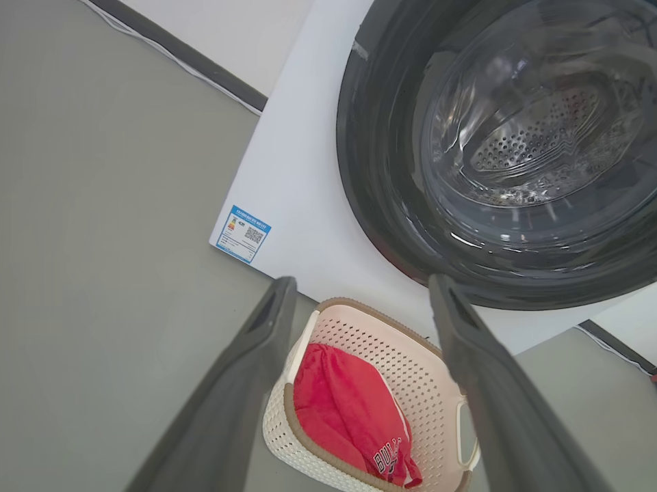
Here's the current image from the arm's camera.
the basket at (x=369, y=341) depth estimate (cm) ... 56.4
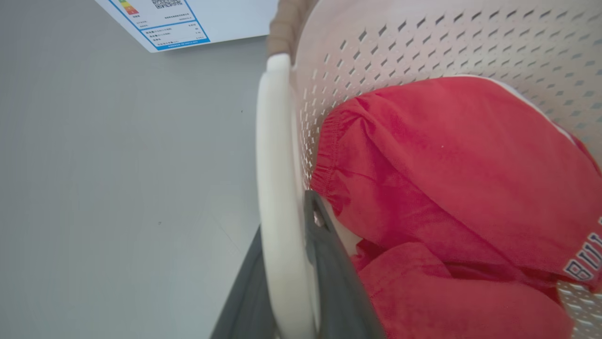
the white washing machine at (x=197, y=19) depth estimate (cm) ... 19.2
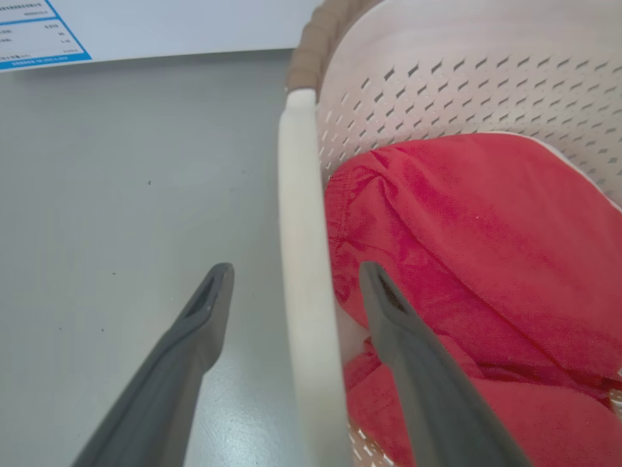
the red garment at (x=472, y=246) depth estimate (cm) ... 15.3
